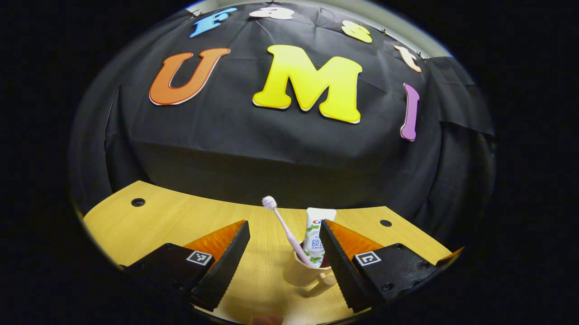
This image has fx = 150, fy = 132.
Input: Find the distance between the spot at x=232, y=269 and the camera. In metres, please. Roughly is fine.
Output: Estimated at 0.08m.
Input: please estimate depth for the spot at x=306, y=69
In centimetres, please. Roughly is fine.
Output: Close to 36cm.
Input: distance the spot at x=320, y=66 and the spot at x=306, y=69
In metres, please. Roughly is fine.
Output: Somewhere around 0.06m.
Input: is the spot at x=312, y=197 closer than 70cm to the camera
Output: Yes
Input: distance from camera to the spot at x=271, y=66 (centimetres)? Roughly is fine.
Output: 35cm, roughly.
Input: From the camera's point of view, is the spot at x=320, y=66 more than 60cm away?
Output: No
